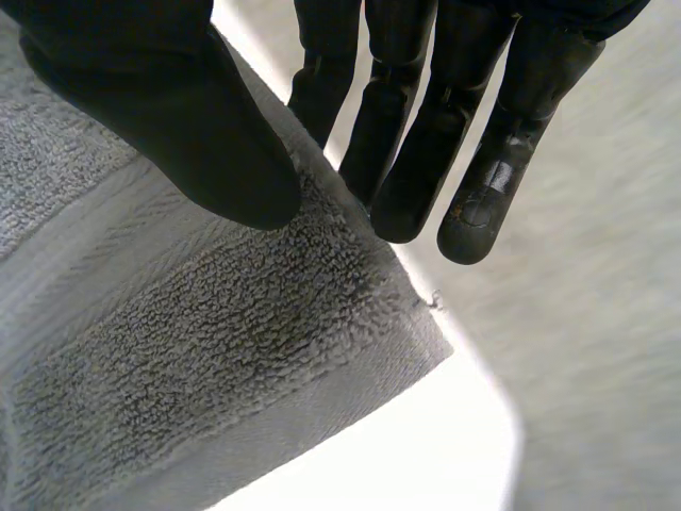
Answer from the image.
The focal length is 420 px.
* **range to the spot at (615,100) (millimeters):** 526
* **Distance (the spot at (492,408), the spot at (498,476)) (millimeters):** 104
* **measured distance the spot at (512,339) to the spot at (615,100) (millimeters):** 361
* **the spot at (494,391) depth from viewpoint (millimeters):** 662
